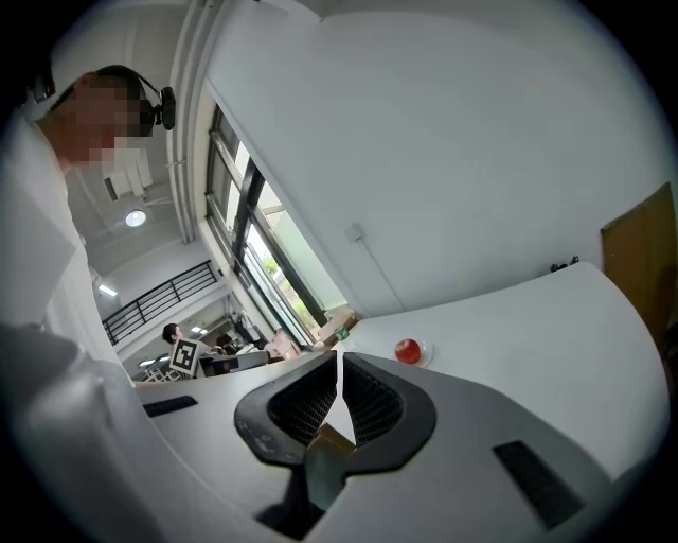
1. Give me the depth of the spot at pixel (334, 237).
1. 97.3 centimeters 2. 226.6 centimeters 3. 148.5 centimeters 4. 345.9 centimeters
1
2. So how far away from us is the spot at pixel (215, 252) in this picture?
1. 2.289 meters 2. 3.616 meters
2
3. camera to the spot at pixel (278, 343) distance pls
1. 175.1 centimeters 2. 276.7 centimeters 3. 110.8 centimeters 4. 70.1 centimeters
2
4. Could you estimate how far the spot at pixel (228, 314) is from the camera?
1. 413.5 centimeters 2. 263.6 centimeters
1
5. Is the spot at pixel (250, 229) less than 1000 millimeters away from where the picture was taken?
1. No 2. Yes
1
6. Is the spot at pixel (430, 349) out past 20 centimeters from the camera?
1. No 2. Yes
2
